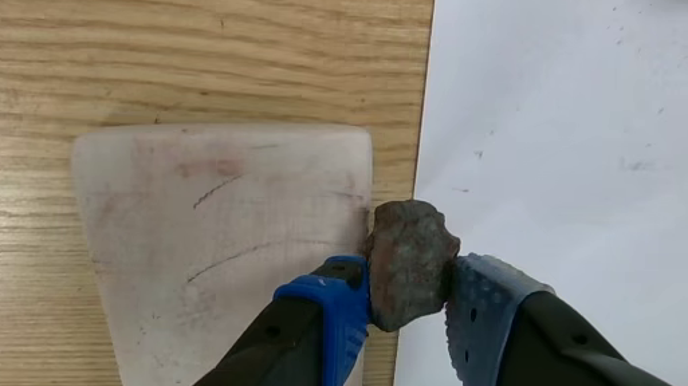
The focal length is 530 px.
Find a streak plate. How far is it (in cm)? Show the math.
Pixel: (225, 249)
Edges: (100, 285), (366, 229)
Size in pixels = sqrt((366 - 100)^2 + (285 - 229)^2) = 272 px
True size ≈ 6.0 cm
Depth = focal length * true size / size in pixels = 530 * 6.0 / 272 = 11.7 cm
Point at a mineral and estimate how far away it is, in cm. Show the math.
Pixel: (409, 262)
Edges: (412, 200), (412, 320)
Size in pixels = 320 - 200 = 120 px
True size ≈ 3.0 cm
Depth = focal length * true size / size in pixels = 530 * 3.0 / 120 = 13.2 cm
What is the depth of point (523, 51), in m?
0.11
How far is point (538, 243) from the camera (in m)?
0.13
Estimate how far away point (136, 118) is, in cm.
11.1
